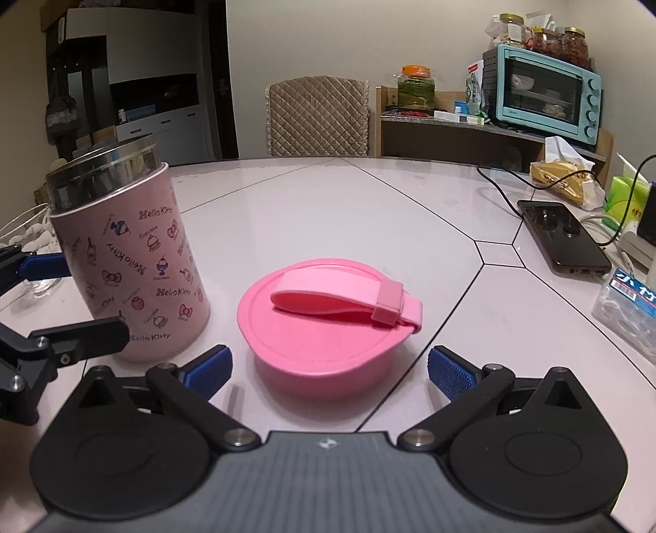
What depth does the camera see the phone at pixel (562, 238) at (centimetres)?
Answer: 24.6
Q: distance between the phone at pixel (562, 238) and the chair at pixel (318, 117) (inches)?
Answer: 40.2
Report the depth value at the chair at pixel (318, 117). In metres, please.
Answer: 1.050
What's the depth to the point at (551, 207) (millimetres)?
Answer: 304
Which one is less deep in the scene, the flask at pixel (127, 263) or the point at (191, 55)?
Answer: flask at pixel (127, 263)
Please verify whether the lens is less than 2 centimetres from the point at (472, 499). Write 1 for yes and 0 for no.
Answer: 0
